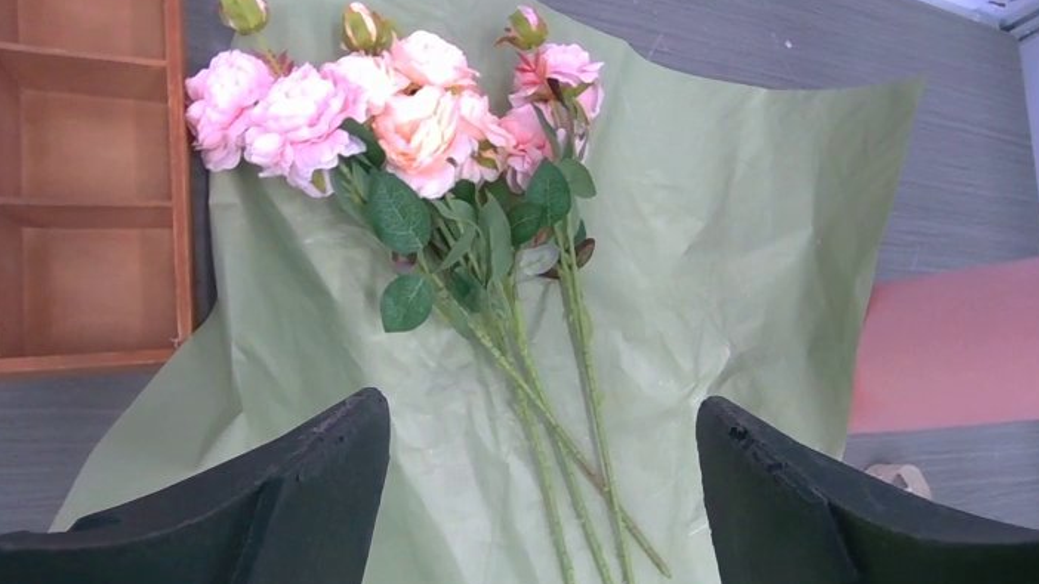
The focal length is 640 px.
Prompt: If an outpainting tool extended the scene outward past the flower located at (230, 85), away from the peach bloom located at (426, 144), which border would grow, right or left?
Response: left

Prompt: If a push sent the peach bloom sliding away from the flower located at (230, 85), which direction would it head from the camera's viewpoint, right or left?
Response: right

